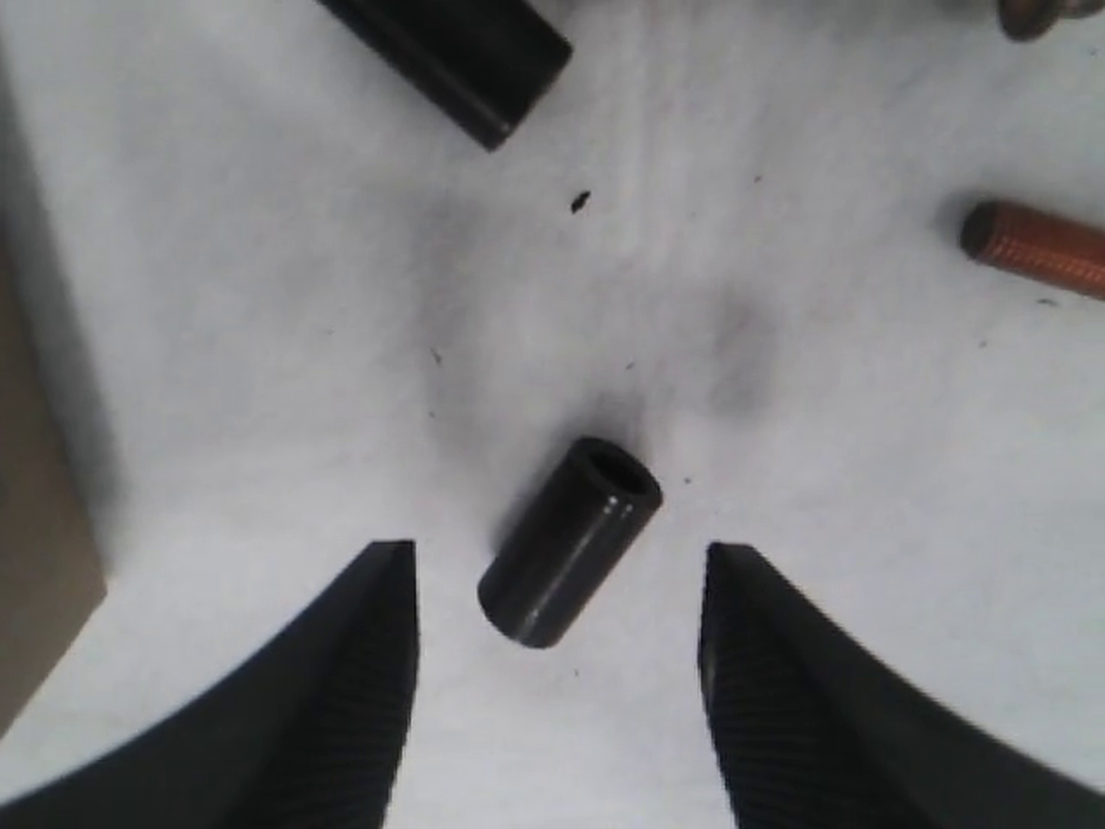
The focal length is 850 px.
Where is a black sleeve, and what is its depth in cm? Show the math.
Position in the image: (570, 541)
Edges: (501, 633), (631, 454)
Size in pixels = sqrt((631 - 501)^2 + (633 - 454)^2) = 221 px
True size ≈ 3.8 cm
Depth = focal length * true size / size in pixels = 850 * 3.8 / 221 = 14.6 cm
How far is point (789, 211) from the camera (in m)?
0.13
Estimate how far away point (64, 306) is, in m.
0.14
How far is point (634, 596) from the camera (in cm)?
16.5
